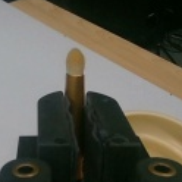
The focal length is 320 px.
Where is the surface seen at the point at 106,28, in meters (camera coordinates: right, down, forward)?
(0.080, -0.351, 1.832)

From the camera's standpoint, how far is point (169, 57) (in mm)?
1856

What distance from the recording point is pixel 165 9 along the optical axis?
1884 millimetres

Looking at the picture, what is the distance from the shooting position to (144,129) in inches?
10.71

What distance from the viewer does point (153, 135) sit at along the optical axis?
0.901 feet

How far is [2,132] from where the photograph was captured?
0.34m

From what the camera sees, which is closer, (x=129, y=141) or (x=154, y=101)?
(x=129, y=141)

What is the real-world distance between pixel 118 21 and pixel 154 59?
4.197ft

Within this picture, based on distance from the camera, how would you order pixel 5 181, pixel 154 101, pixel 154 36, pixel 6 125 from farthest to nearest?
1. pixel 154 36
2. pixel 154 101
3. pixel 6 125
4. pixel 5 181

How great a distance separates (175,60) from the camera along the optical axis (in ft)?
6.06

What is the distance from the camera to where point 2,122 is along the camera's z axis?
1.164ft

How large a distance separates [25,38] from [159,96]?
22.2cm

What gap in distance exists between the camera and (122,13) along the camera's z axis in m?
1.75

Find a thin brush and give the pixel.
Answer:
(75, 80)

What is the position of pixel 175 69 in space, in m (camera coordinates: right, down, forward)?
(0.132, -0.034, 0.532)

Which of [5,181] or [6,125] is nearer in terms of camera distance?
[5,181]

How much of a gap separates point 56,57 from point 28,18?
132 mm

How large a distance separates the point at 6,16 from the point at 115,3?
1256 millimetres
